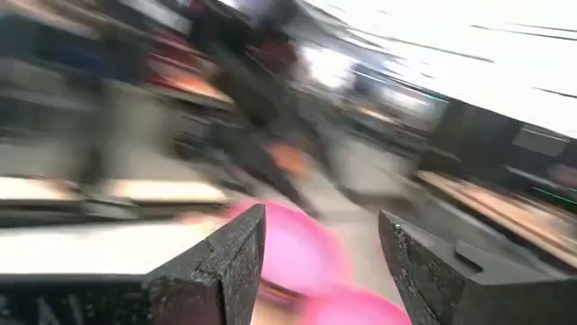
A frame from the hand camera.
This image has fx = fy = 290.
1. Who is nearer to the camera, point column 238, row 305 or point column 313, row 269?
point column 238, row 305
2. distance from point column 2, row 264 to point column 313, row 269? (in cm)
49.5
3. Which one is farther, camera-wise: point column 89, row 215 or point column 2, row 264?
point column 89, row 215
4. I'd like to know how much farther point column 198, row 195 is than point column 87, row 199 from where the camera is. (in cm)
23.0
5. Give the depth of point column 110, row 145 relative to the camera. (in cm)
58.0
